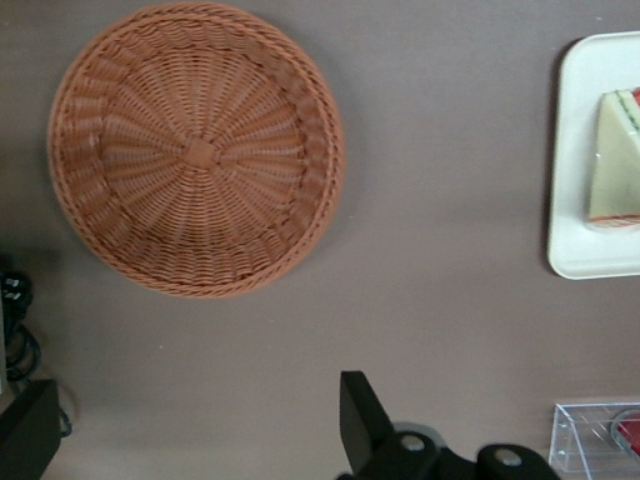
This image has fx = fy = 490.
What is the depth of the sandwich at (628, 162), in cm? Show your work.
Physical span ~ 14.3 cm
Edges: (628, 90), (628, 224)
Apparent span = 224 - 90 = 134 px
Distance = focal length * physical span / apparent span = 490 * 14.3 / 134 = 52.3 cm
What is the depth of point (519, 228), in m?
0.549
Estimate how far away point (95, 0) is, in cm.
49.4
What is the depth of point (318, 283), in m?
0.571
